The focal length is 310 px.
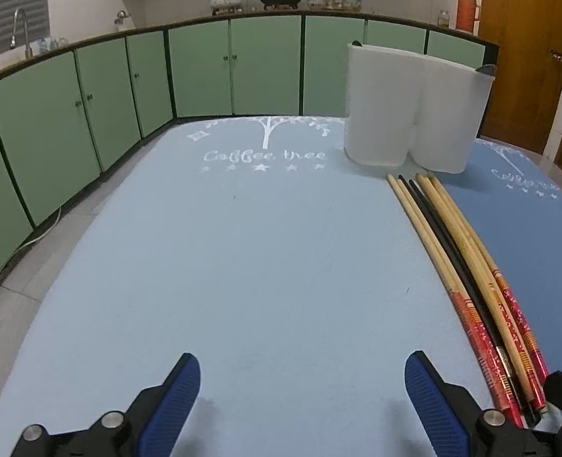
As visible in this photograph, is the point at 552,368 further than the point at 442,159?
No

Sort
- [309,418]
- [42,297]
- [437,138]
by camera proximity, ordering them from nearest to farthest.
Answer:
[309,418] → [437,138] → [42,297]

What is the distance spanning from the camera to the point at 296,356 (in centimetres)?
14.1

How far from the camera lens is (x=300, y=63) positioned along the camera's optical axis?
1.741m

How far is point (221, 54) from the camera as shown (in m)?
1.789

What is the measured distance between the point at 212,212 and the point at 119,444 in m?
0.198

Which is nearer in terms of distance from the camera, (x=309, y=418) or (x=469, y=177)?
(x=309, y=418)

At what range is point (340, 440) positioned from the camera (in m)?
0.106

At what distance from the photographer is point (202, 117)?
6.910ft

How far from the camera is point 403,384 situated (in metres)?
0.125

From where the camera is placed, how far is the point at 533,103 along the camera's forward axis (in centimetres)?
180.9

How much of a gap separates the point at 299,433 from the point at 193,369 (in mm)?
53

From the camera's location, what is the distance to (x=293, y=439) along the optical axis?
0.354ft

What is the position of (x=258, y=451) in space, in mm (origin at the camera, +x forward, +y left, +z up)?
(103, 11, -91)

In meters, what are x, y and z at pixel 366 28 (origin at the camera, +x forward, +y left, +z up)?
(1.505, -0.470, 1.202)

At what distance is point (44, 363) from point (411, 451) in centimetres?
20.3

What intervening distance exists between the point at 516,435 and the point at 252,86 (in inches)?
83.11

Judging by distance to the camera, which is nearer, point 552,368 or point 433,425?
point 433,425

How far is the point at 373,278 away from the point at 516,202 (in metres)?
0.221

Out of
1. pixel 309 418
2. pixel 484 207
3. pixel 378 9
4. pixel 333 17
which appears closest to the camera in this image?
pixel 309 418

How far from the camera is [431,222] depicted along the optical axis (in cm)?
22.4

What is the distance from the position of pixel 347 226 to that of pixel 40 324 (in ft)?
0.758

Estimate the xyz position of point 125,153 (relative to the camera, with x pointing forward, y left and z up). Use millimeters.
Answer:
(1744, 975, 494)
